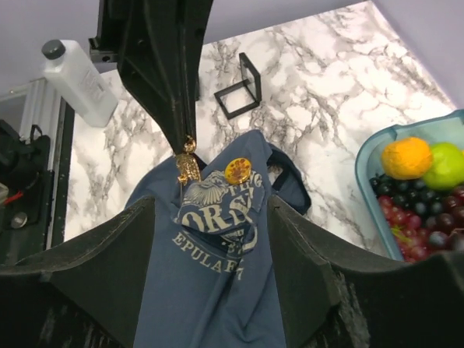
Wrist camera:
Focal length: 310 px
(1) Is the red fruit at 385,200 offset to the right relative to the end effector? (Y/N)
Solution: Y.
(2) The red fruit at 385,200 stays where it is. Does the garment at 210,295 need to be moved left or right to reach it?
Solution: Right.
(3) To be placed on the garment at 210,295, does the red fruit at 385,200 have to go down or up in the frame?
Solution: Down.
